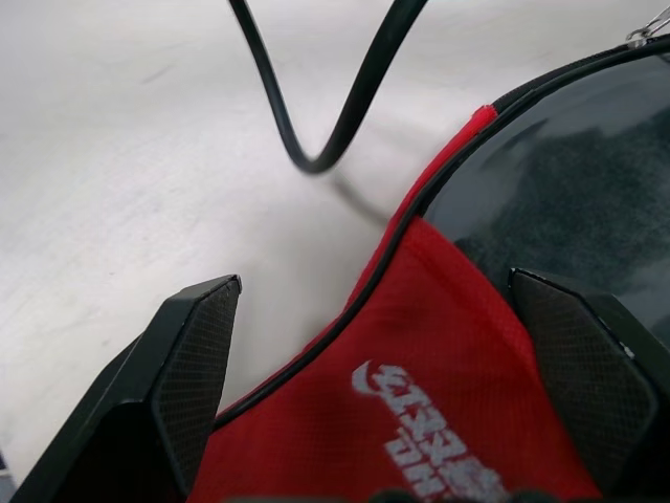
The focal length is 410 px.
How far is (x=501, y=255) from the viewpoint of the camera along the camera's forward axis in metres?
0.107

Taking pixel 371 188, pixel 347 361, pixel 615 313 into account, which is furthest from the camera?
pixel 371 188

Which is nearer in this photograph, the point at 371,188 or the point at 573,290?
the point at 573,290

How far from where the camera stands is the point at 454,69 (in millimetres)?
166

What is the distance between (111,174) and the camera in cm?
16.2

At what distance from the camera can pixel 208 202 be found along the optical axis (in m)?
0.149

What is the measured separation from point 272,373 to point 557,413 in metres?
0.068

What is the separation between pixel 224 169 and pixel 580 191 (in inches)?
4.69

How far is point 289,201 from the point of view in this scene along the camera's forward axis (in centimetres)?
14.5

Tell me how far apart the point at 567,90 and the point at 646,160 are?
3.0cm

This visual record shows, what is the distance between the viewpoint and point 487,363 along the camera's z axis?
0.090m

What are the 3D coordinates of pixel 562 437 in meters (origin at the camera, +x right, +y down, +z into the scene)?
(0.046, 0.037, 0.080)

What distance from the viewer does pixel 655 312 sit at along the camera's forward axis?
97 mm

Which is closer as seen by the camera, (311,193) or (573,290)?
(573,290)

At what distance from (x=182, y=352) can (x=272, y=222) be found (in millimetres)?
78

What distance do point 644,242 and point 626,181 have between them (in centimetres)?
1.9

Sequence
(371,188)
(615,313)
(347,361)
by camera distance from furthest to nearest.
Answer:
1. (371,188)
2. (347,361)
3. (615,313)

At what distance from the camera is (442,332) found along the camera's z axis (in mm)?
97

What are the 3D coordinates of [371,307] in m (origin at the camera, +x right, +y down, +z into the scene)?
(0.011, 0.014, 0.107)

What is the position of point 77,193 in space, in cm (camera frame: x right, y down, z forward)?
(-9.8, -2.3, 15.8)

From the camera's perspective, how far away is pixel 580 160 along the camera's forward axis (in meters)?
0.116

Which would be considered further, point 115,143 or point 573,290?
point 115,143

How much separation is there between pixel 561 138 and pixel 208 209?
4.58 inches
